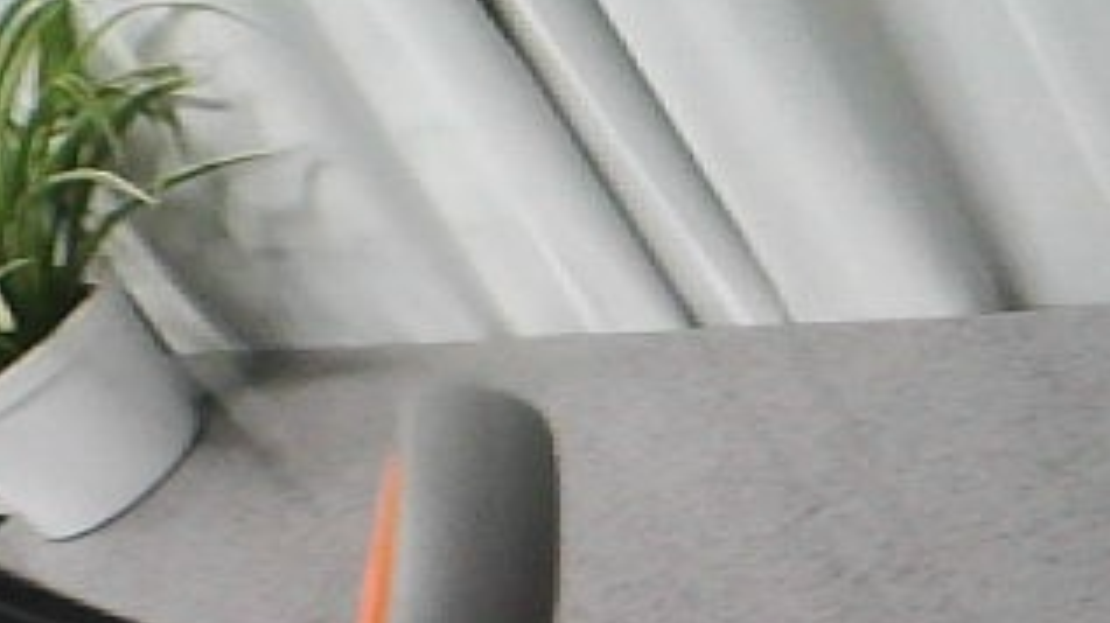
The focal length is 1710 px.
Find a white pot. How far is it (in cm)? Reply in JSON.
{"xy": [89, 418], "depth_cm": 112.2}
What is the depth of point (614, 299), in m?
0.931
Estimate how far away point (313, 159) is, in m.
1.030
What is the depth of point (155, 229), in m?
1.196
